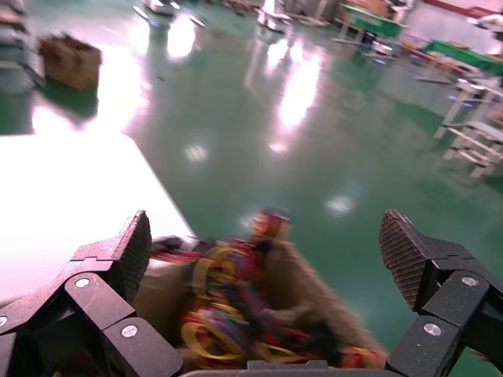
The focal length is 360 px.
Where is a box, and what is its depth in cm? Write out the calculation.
Position in the image: (72, 58)
Edges: (39, 48), (98, 73)
Size in pixels = sqrt((98 - 39)**2 + (73 - 48)**2) = 64 px
True size ~ 47.0 cm
Distance from the camera = focal length * true size / size in pixels = 360 * 47.0 / 64 = 264.4 cm
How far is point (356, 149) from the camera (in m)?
3.27
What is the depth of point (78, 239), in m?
0.71
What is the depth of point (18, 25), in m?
2.50
